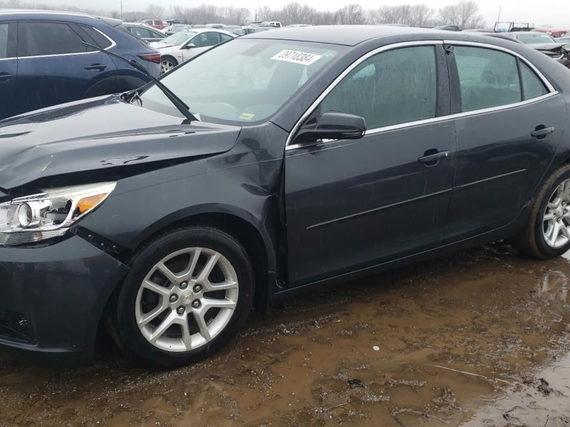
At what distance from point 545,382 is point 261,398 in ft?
4.76

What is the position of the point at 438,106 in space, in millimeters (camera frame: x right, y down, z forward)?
(924, -646, 3768)

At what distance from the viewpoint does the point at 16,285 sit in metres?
2.55

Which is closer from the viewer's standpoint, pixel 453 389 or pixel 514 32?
pixel 453 389

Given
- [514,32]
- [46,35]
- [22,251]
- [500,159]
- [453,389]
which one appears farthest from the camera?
[514,32]

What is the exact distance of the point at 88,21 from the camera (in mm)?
7052

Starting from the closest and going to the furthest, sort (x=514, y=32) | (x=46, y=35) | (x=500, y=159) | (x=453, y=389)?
(x=453, y=389)
(x=500, y=159)
(x=46, y=35)
(x=514, y=32)

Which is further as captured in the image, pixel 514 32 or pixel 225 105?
pixel 514 32

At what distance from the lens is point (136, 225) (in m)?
2.70

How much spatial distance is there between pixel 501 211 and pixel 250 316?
6.08 feet

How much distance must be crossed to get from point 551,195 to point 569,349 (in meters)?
1.38

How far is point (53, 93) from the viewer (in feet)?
21.4

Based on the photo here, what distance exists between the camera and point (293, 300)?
394 centimetres

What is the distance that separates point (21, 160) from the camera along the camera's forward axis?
274 cm

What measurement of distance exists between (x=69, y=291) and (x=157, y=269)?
42 centimetres

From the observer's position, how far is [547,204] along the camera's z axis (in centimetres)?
453

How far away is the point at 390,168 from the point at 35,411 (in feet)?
7.19

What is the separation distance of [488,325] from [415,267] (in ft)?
2.99

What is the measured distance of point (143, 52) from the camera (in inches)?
288

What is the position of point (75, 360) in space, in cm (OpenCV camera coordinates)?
(-93, 65, 272)

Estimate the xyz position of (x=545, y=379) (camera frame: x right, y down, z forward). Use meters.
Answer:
(1.32, 0.85, 3.19)

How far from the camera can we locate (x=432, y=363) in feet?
10.7

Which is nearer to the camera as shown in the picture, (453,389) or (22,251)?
(22,251)
